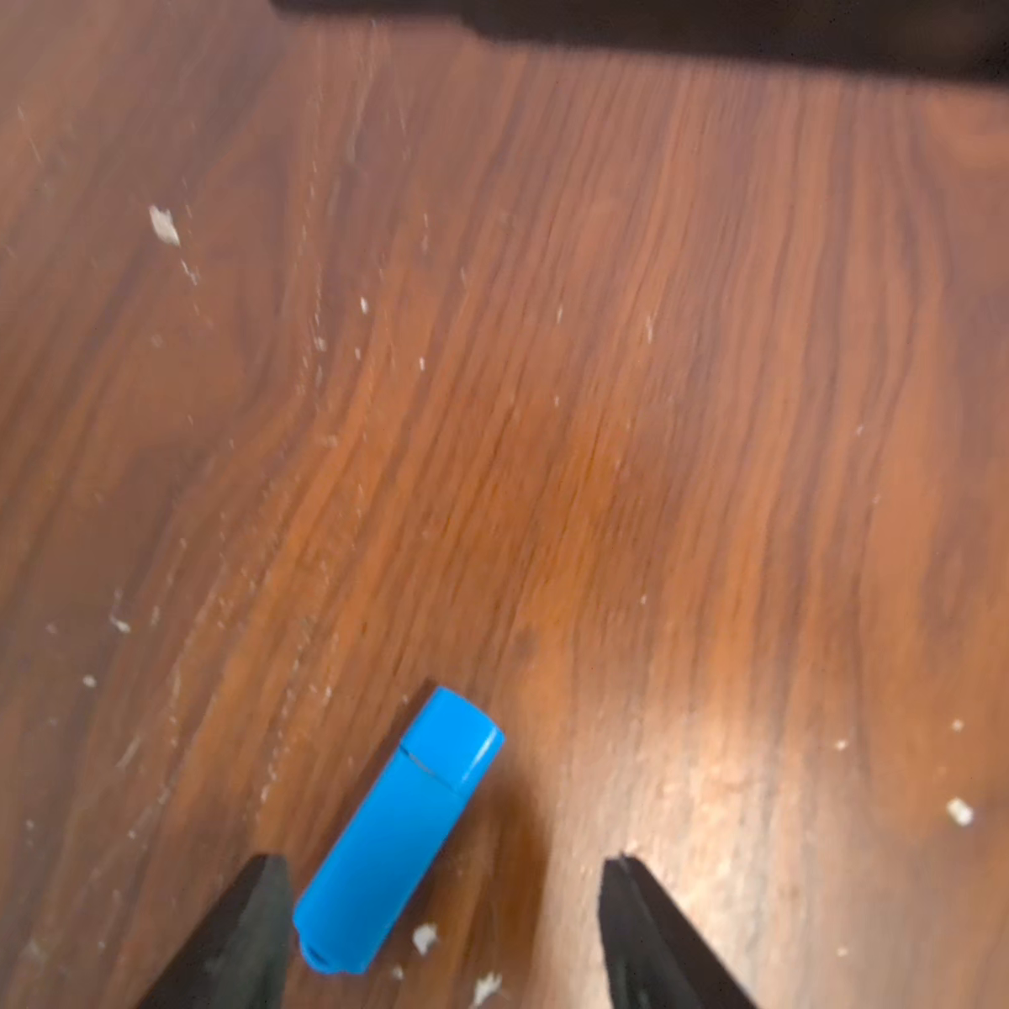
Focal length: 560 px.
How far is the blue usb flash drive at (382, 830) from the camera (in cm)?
10.7
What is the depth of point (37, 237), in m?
0.142
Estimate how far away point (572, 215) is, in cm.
14.7
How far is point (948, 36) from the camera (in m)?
0.162
